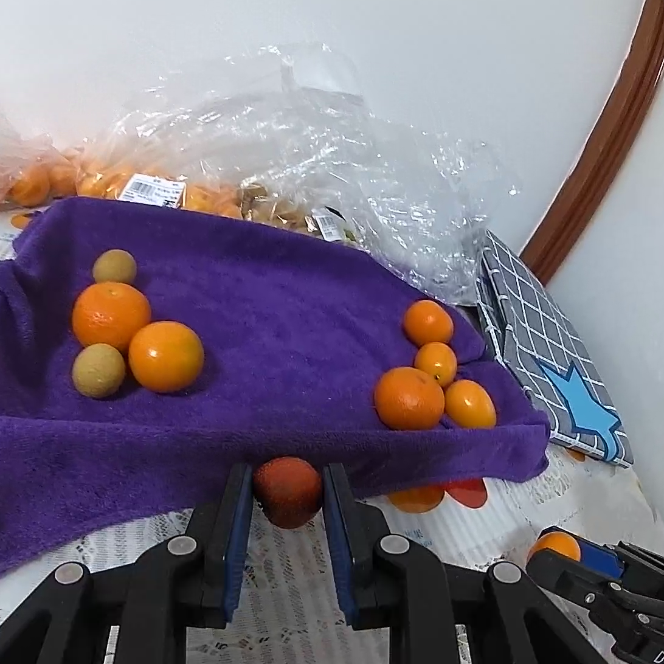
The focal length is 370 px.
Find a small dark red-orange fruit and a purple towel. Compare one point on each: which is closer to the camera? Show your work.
Small dark red-orange fruit: at (288, 491), depth: about 11.3 cm
Purple towel: at (267, 309), depth: about 25.5 cm
Compare the depths: 11.3 < 25.5
Closer to the camera: small dark red-orange fruit
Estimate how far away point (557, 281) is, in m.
0.55
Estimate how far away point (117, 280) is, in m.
0.20
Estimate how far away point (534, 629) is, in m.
0.05
